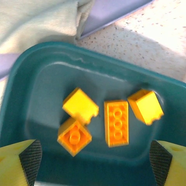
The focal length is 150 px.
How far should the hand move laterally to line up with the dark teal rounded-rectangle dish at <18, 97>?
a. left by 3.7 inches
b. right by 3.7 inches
a
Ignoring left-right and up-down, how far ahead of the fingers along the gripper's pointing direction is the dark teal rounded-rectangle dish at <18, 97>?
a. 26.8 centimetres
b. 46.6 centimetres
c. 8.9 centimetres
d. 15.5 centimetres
c
